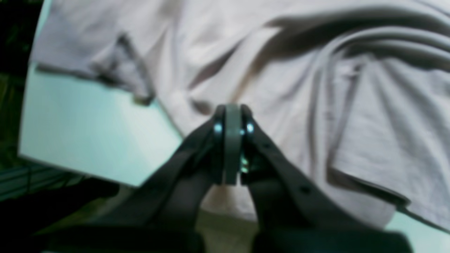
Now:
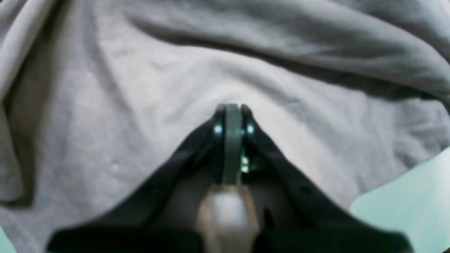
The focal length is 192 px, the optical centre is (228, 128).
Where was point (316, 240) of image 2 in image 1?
on the gripper
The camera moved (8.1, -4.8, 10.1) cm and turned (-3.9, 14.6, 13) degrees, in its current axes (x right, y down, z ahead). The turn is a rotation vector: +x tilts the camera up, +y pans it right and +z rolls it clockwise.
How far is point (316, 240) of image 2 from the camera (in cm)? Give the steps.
Same point in image 1: it moves with the camera, so can't triangulate
Depth by eye ≈ 4.0 cm
